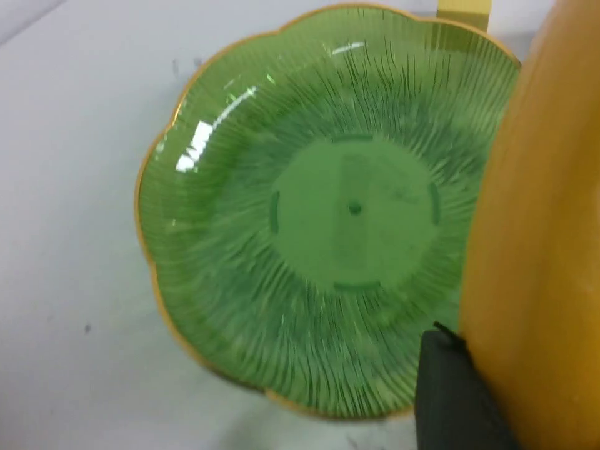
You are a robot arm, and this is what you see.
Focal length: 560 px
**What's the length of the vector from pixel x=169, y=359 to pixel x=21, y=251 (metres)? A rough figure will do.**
Best guess: 0.13 metres.

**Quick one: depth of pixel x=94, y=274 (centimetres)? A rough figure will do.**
It's 37 centimetres away.

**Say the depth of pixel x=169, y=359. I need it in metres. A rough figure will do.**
About 0.34 metres from the camera.

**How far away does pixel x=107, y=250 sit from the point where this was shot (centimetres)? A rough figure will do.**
About 37 centimetres.

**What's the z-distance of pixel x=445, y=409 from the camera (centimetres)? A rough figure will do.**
Its depth is about 9 centimetres.

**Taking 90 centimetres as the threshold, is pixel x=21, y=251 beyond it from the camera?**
No

